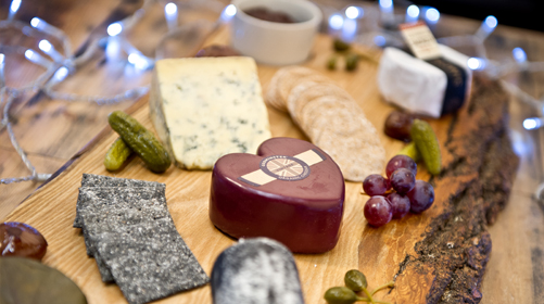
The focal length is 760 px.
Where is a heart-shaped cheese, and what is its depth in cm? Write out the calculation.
Pixel: (280, 195)
Edge pixels: (212, 185), (343, 205)
Span in pixels = sqrt((343 - 212)**2 + (205 - 185)**2) = 133 px
Real span ~ 8.5 cm
Depth = focal length * real span / span in pixels = 760 * 8.5 / 133 = 48.6 cm
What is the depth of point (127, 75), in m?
0.699
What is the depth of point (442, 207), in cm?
56.2
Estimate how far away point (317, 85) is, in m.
0.626
